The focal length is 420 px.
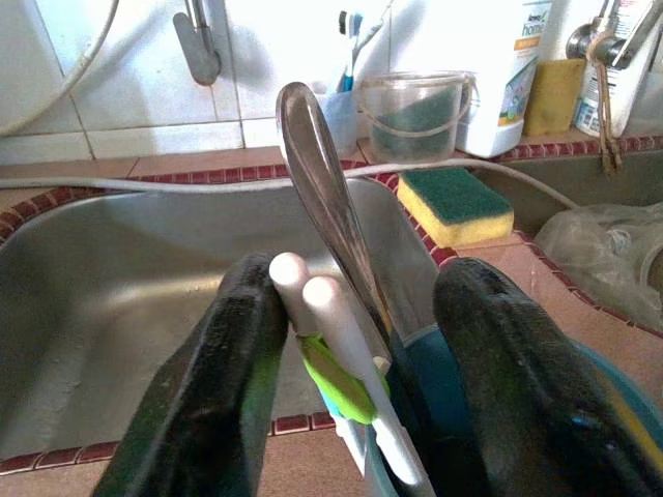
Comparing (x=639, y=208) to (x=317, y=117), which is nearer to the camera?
(x=317, y=117)

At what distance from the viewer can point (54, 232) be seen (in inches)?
17.41

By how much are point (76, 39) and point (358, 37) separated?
12.23 inches

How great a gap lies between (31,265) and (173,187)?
0.526 feet

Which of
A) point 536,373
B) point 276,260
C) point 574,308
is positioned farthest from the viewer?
point 574,308

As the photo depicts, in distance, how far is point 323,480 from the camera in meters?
0.20

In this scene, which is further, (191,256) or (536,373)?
(191,256)

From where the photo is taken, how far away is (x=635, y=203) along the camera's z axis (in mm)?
585

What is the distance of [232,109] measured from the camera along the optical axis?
522 millimetres

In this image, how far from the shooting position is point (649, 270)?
496 mm

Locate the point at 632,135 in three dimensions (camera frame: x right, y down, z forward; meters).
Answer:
(0.407, -0.153, 0.564)

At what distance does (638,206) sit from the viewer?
1.931 feet

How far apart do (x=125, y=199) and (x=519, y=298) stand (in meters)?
0.48

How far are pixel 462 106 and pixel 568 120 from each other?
204 mm

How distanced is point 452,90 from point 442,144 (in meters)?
0.06

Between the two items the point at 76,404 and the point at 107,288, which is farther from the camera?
the point at 107,288

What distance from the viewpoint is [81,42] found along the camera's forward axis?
45.6 cm

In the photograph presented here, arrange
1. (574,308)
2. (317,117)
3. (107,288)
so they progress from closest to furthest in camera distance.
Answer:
(317,117), (574,308), (107,288)

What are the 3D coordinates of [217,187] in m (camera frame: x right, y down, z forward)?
(-0.133, -0.066, 0.469)

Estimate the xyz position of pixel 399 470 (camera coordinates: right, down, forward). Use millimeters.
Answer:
(16, 57, 105)

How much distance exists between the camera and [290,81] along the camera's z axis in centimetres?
51.3

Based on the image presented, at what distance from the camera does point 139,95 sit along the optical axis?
0.49 m

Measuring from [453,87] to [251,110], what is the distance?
0.25 metres
